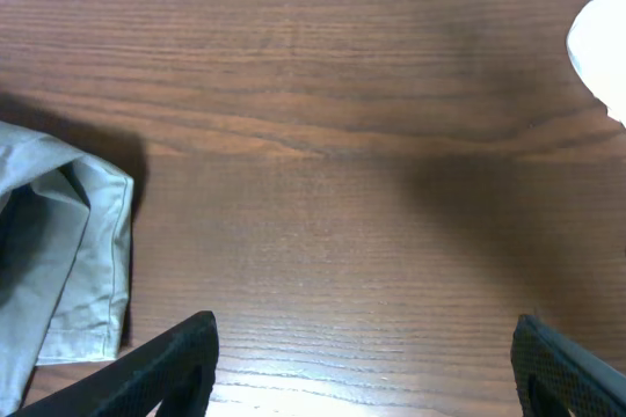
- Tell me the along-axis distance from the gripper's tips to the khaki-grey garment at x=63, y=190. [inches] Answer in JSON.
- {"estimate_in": 7}
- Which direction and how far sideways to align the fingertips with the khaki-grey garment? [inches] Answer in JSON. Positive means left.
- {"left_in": 8}
